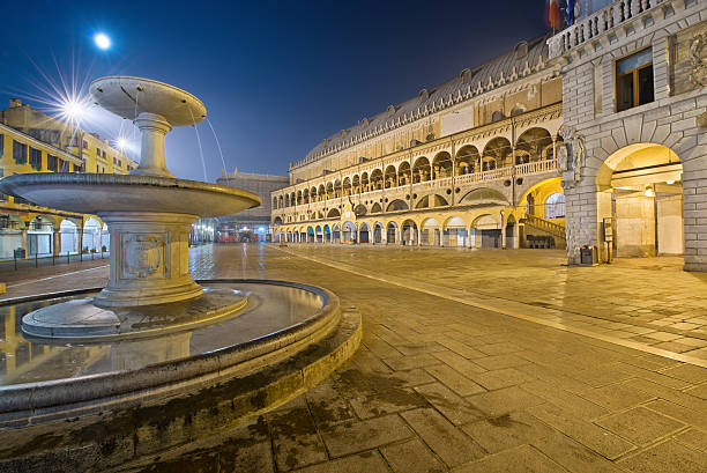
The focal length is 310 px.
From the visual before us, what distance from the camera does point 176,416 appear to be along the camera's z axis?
184 cm

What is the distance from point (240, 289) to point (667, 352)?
6.35m

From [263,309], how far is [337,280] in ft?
15.1

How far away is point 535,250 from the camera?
22750 millimetres

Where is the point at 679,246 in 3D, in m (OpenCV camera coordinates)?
(16.39, 0.52, 15.53)

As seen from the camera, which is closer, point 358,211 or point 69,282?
point 69,282

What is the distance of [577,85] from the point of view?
41.5ft

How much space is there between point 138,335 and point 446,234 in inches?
1220

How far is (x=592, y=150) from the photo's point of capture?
12.1m

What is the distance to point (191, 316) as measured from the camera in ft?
12.0

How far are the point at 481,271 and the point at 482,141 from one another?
74.5ft

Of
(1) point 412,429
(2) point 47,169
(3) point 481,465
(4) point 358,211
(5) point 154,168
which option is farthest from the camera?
(4) point 358,211

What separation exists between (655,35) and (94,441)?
1658 cm

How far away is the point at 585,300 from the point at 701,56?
10011 mm

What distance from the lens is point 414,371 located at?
9.29ft

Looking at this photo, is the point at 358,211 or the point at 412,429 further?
the point at 358,211

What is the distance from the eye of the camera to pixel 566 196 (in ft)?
42.3

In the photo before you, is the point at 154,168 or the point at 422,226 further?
the point at 422,226

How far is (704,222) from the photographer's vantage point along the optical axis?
9492mm

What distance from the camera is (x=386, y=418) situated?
2105mm

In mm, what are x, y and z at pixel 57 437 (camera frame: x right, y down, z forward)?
(-1579, 1071, 1648)

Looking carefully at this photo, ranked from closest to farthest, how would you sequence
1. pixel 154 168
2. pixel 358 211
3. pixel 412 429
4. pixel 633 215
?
pixel 412 429 < pixel 154 168 < pixel 633 215 < pixel 358 211

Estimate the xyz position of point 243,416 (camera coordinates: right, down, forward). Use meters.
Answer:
(-0.74, 1.22, 2.09)
